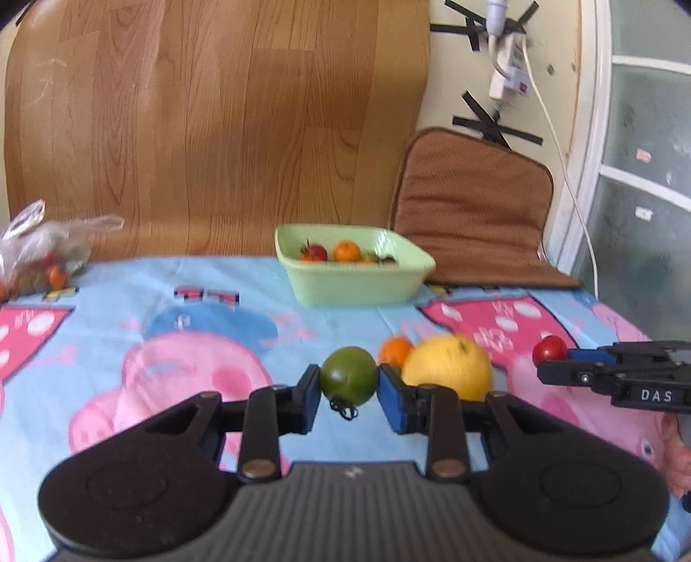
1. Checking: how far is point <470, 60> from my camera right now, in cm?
approximately 43 centimetres
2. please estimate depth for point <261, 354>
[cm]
approximately 26 centimetres
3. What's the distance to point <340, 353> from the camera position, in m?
approximately 0.15 metres
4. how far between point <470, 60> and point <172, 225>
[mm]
approximately 590 millimetres
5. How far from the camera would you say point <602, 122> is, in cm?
approximately 47 centimetres
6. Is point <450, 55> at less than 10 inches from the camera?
no
